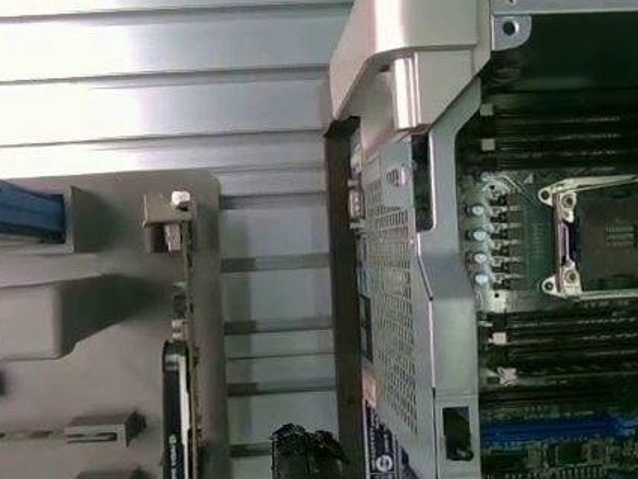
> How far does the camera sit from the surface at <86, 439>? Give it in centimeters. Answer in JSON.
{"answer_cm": 33.5}
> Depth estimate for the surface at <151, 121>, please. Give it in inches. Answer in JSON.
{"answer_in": 14.6}
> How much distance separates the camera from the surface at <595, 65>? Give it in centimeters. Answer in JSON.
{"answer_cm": 31.7}
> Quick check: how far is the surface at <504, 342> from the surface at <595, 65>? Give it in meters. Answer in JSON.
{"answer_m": 0.156}
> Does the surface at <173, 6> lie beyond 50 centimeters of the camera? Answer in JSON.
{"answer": false}
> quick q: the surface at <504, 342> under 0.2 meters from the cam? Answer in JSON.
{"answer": false}
